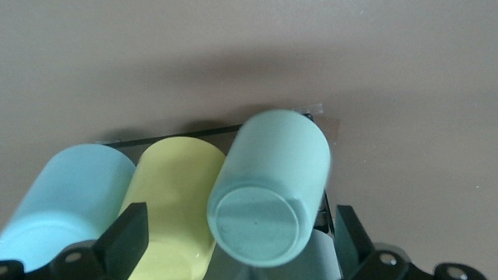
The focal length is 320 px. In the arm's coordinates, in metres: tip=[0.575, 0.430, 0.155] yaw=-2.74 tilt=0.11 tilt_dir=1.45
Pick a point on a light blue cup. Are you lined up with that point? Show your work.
Light blue cup: pixel (66, 193)
Spot straight below the gripper: (246, 201)
Error right in the picture ≈ -0.112 m
Error up in the picture ≈ -0.005 m (measured in the arm's xy plane; from this camera angle, the point appears above the landing spot)
Picture right, in the arm's axes = (cos(yaw), sin(yaw)) = (cos(-2.74), sin(-2.74)) = (-0.920, -0.391)
Picture up, in the arm's axes = (-sin(yaw), cos(yaw)) = (0.391, -0.920)
Move = error right * picture right + error up * picture up = -0.112 * (-0.920, -0.391) + (-0.005) * (0.391, -0.920) = (0.101, 0.048) m
New position = tip + move = (0.575, 0.430) + (0.101, 0.048) = (0.676, 0.478) m
Distance to move = sqrt(0.101^2 + 0.048^2) = 0.112 m
Lined up (within 0.02 m)? 0.112 >= 0.02, so no
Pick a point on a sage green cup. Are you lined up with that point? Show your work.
Sage green cup: pixel (272, 186)
Spot straight below the gripper: (246, 201)
Error right in the picture ≈ 0.014 m
Error up in the picture ≈ 0.009 m
Picture right, in the arm's axes = (cos(yaw), sin(yaw)) = (cos(-2.74), sin(-2.74)) = (-0.920, -0.391)
Picture up, in the arm's axes = (-sin(yaw), cos(yaw)) = (0.391, -0.920)
Move = error right * picture right + error up * picture up = 0.014 * (-0.920, -0.391) + 0.009 * (0.391, -0.920) = (-0.009, -0.014) m
New position = tip + move = (0.575, 0.430) + (-0.009, -0.014) = (0.566, 0.416) m
Distance to move = sqrt((-0.009)^2 + (-0.014)^2) = 0.017 m
Lined up (within 0.02 m)? 0.017 < 0.02, so yes
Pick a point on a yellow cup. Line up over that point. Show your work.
Yellow cup: pixel (173, 209)
Spot straight below the gripper: (246, 201)
Error right in the picture ≈ -0.044 m
Error up in the picture ≈ -0.009 m
Picture right, in the arm's axes = (cos(yaw), sin(yaw)) = (cos(-2.74), sin(-2.74)) = (-0.920, -0.391)
Picture up, in the arm's axes = (-sin(yaw), cos(yaw)) = (0.391, -0.920)
Move = error right * picture right + error up * picture up = -0.044 * (-0.920, -0.391) + (-0.009) * (0.391, -0.920) = (0.037, 0.025) m
New position = tip + move = (0.575, 0.430) + (0.037, 0.025) = (0.612, 0.455) m
Distance to move = sqrt(0.037^2 + 0.025^2) = 0.045 m
Lined up to begin with (within 0.02 m)? 0.045 >= 0.02, so no
